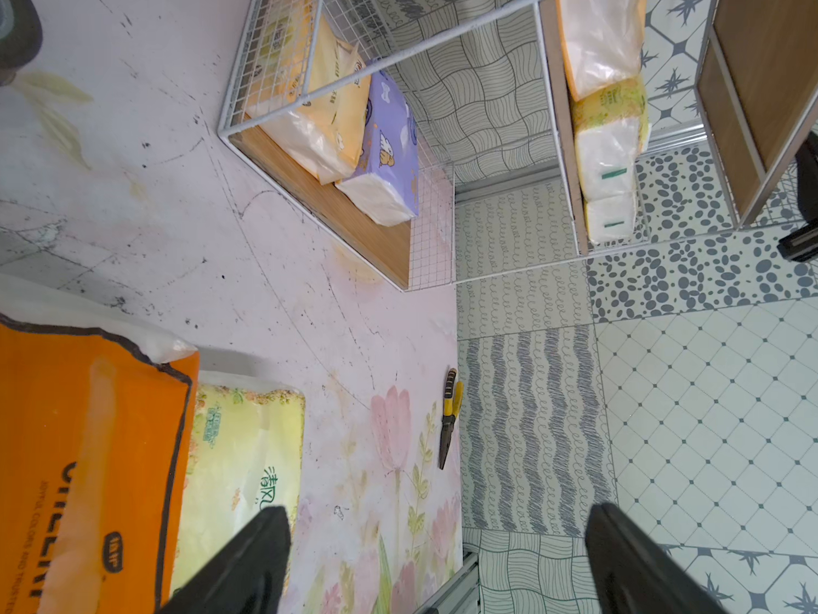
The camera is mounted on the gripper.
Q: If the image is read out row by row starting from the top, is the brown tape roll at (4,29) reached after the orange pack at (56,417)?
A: no
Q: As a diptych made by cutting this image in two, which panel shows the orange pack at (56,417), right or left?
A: left
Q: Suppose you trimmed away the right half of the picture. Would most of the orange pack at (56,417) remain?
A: yes
